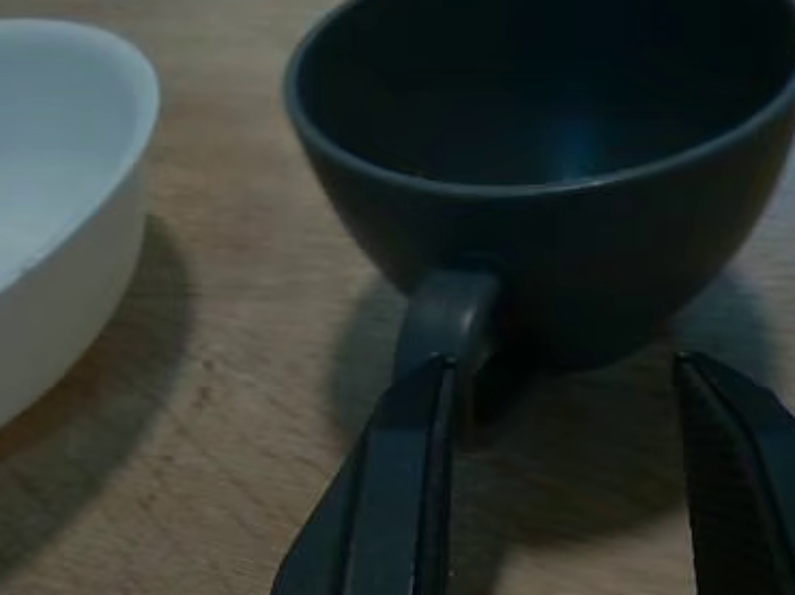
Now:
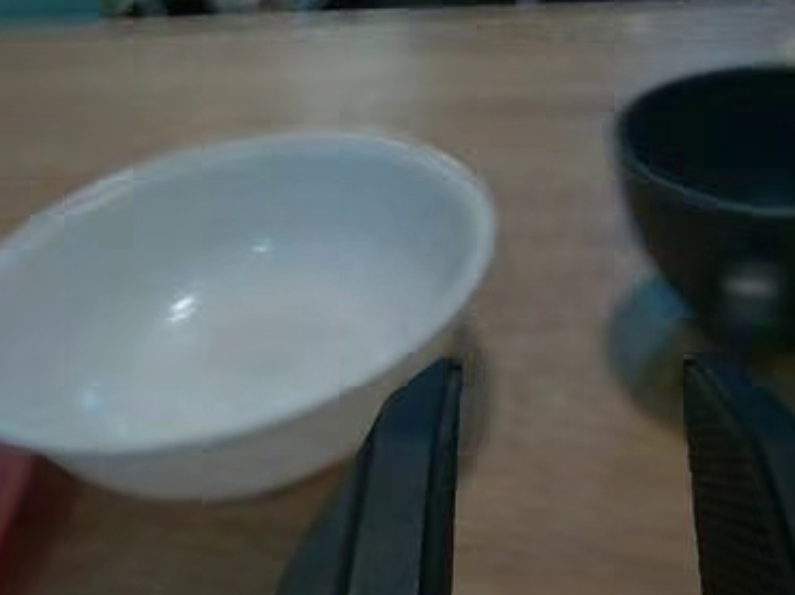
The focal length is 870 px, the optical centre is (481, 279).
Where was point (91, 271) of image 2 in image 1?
out of view
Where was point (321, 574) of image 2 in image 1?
on the gripper
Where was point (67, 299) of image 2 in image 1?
out of view
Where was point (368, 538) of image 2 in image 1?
on the gripper
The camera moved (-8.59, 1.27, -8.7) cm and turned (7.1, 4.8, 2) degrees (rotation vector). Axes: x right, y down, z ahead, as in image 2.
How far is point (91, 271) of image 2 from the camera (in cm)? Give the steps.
In image 1: out of view, so can't triangulate
Depth by eye ≈ 29.6 cm
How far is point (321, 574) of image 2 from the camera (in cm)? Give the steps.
In image 1: it moves with the camera, so can't triangulate
Depth by eye ≈ 7.2 cm
